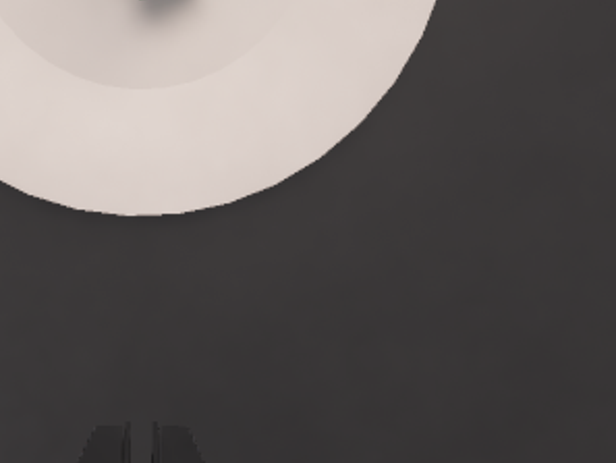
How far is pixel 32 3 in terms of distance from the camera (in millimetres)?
380

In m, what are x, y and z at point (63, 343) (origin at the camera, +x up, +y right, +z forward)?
(-0.056, -0.121, 0.433)

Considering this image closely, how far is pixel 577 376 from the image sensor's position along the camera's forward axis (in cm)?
48.4

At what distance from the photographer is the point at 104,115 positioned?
39.6 cm

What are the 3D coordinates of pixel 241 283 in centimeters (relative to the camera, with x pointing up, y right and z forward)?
(-2.5, -3.3, 43.9)

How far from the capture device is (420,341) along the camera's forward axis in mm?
464

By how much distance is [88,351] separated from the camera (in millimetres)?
436

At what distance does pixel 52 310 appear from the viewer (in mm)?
427

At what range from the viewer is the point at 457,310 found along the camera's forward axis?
18.21 inches

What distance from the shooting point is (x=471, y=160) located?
44.1 centimetres

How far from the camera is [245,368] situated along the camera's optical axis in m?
0.453
